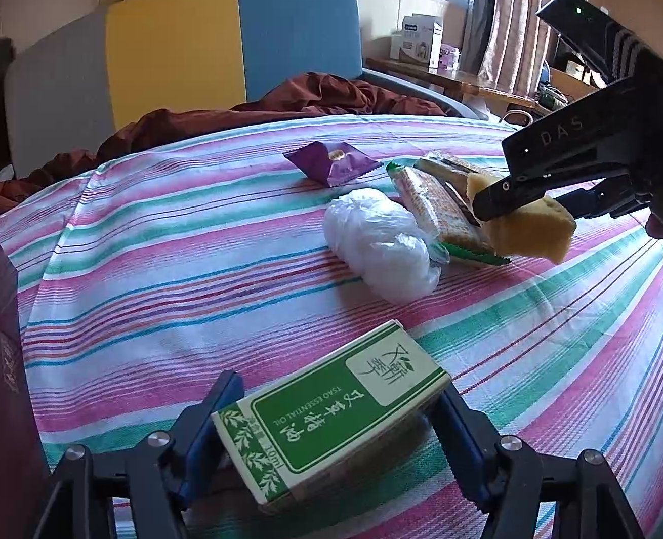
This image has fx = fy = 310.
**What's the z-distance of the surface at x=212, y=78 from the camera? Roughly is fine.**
Its depth is about 0.68 metres.

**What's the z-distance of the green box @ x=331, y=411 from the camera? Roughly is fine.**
Its depth is about 0.08 metres.

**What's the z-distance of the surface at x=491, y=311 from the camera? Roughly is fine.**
Its depth is about 0.15 metres.

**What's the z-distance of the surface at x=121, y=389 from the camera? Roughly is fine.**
Its depth is about 0.11 metres.

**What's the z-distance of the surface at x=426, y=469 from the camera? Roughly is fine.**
Its depth is about 0.09 metres.

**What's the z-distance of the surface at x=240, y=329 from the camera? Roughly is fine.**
Its depth is about 0.14 metres.

